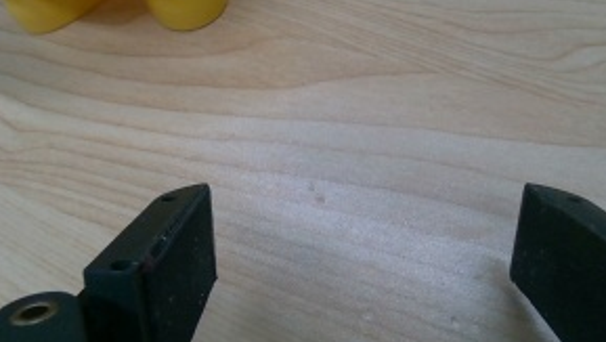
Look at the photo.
In camera coordinates, the point at (296, 76) has a depth of 15 centimeters.
The distance from the camera to the point at (250, 292) is 11 centimeters.
The camera depth at the point at (179, 97) is 15 centimeters.
In the real scene, the point at (250, 292) and the point at (590, 89) are separated by 11 centimeters, point to point.
